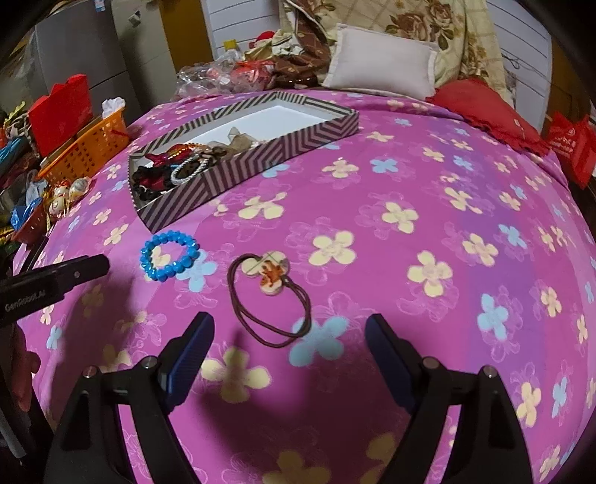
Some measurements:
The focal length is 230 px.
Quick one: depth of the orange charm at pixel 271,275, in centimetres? That's 16.4 cm.
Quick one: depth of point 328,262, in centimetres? That's 17.3 cm.
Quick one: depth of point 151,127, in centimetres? That's 52.7 cm.
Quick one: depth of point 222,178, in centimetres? That's 23.0 cm.
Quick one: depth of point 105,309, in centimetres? That's 16.7 cm.
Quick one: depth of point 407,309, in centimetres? That's 14.0 cm.
